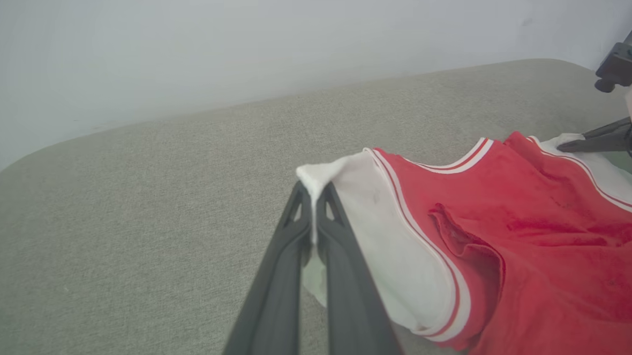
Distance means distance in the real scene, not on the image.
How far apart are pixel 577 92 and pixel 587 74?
116 millimetres

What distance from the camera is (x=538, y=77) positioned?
45.2 cm

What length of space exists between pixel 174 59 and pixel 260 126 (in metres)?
0.280

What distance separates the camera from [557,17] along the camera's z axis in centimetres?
64.6

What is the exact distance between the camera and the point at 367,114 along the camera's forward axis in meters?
0.377

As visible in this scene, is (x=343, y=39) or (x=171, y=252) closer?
(x=171, y=252)

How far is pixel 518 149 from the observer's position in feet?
0.968

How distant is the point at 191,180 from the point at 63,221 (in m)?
0.136

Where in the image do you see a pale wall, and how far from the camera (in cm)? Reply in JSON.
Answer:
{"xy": [198, 36], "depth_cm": 48.6}

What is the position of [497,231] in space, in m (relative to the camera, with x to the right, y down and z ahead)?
(0.167, 0.050, 0.234)

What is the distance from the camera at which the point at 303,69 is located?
582mm

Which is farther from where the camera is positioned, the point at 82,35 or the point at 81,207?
the point at 82,35

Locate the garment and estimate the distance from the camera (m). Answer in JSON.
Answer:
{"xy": [555, 205], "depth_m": 0.251}

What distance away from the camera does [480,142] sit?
12.61 inches

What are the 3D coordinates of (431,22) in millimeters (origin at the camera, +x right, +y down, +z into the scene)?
(267, -360, 577)

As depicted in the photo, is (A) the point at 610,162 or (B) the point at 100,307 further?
(A) the point at 610,162

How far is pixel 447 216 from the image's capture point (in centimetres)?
23.1

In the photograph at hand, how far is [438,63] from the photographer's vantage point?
2.168 ft

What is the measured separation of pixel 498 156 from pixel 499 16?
0.552m
